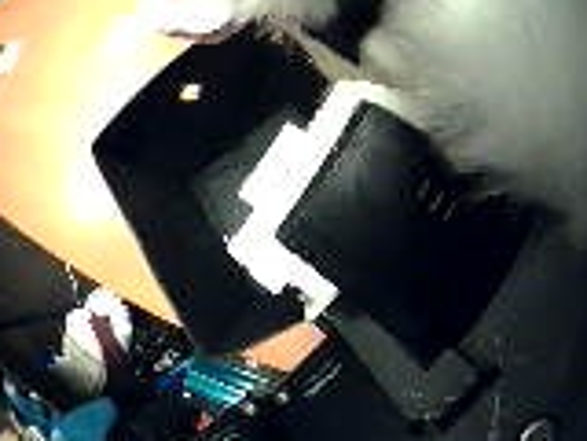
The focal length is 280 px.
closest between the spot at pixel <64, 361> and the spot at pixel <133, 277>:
spot at pixel <133, 277>
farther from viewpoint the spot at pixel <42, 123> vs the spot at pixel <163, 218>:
spot at pixel <42, 123>
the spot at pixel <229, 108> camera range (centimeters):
41
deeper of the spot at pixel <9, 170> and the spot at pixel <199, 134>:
spot at pixel <9, 170>
